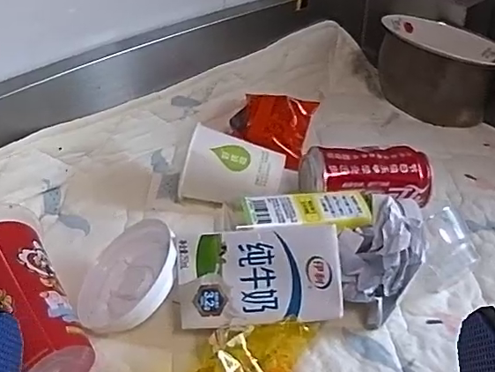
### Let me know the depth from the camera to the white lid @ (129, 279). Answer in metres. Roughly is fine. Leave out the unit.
0.38

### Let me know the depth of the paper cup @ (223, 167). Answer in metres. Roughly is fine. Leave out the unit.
0.46

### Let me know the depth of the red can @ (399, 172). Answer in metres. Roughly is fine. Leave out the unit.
0.46

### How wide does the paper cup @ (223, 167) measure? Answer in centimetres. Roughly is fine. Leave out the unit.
6

